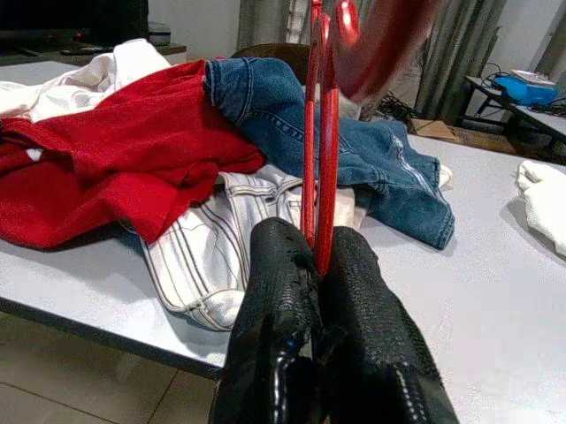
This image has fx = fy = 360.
<question>Tell me how far into the scene the surface at x=157, y=305 sits, measured from the camera.
1. 10.0 centimetres 2. 16.1 centimetres 3. 41.3 centimetres 4. 25.8 centimetres</question>
<answer>4</answer>
<question>Estimate the true distance between the surface at x=217, y=179 and the surface at x=10, y=97.
1. 64.9 centimetres 2. 32.7 centimetres 3. 16.4 centimetres 4. 128.8 centimetres</question>
<answer>2</answer>
<question>Tell me which of the surface at x=10, y=97 and the surface at x=101, y=328 sits nearer to the lens.
1. the surface at x=101, y=328 2. the surface at x=10, y=97</question>
<answer>1</answer>
